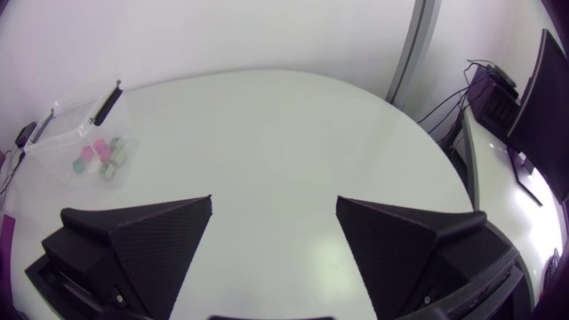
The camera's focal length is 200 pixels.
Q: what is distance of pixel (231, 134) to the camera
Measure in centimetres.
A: 42.7 cm, roughly.
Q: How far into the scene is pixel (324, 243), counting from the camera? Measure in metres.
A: Depth: 0.278 m.
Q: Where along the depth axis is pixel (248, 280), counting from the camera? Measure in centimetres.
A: 24.0 cm or so.
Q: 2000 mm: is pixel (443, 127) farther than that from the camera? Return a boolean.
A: false
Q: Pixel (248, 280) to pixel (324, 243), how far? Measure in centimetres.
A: It comes to 12.5 cm.
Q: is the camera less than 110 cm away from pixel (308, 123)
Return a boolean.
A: true
